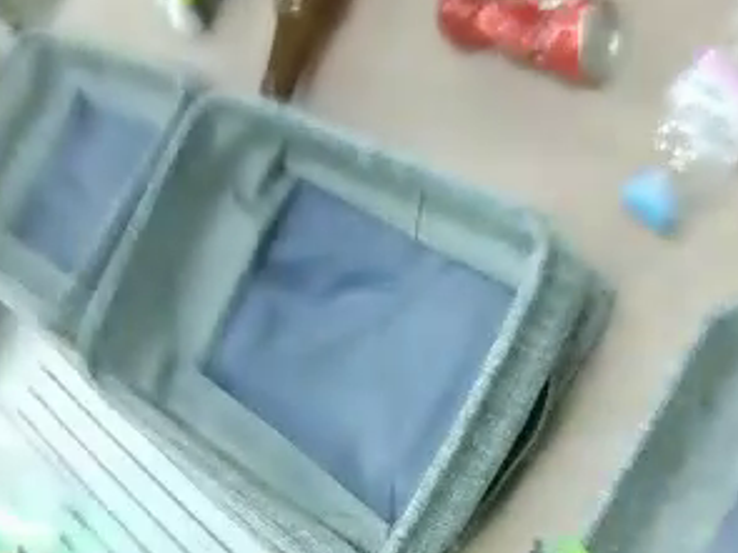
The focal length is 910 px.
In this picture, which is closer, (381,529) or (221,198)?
(381,529)

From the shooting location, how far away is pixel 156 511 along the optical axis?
0.830m

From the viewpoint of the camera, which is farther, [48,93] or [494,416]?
[48,93]

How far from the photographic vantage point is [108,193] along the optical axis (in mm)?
805

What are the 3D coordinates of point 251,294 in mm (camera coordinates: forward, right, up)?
(660, -86, -13)

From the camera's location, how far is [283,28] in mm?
699

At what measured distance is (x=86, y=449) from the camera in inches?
35.82

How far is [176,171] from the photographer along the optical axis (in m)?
0.613

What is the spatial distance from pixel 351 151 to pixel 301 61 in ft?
0.627

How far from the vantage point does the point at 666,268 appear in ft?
1.674

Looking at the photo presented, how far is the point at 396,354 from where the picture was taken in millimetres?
577

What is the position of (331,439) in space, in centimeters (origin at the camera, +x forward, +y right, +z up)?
(57.9, -2.3, -10.4)

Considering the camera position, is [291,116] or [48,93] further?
[48,93]

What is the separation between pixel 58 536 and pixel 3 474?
95 mm

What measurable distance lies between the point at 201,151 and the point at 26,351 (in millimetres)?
526

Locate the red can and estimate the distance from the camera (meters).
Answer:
(531, 21), 0.569 meters

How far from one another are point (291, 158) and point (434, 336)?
17.8cm

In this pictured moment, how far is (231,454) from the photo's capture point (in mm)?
601
